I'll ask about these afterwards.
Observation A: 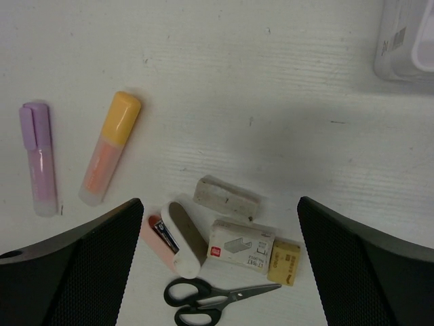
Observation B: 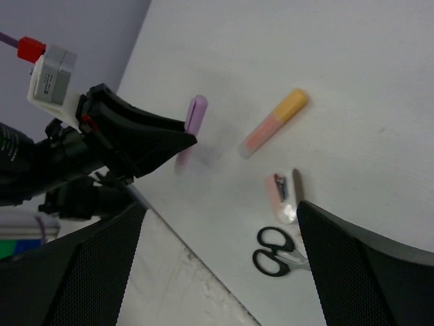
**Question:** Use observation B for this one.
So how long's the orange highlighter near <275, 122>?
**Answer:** 12.3cm

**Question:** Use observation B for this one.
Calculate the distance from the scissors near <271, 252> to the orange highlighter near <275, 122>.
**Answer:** 16.4cm

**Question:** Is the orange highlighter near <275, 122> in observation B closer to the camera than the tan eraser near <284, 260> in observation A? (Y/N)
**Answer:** N

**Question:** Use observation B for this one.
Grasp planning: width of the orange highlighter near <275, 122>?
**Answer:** 2.2cm

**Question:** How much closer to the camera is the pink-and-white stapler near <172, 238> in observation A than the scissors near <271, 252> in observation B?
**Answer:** 10.0cm

